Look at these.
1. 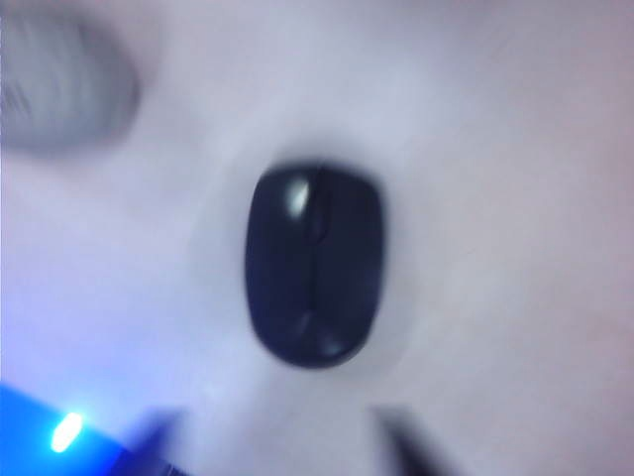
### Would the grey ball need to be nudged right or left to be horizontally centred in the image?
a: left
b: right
b

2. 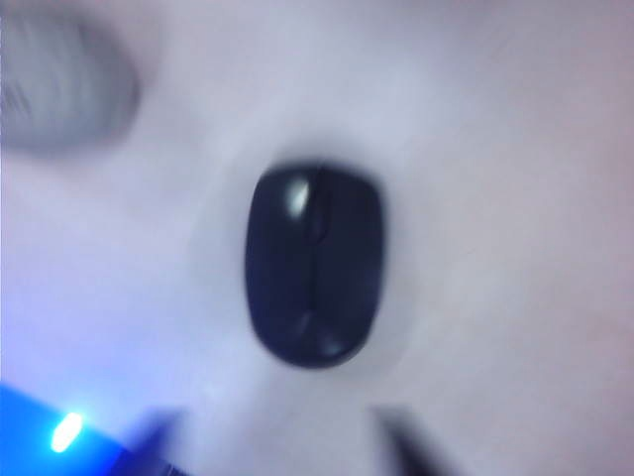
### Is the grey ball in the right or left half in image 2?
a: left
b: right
a

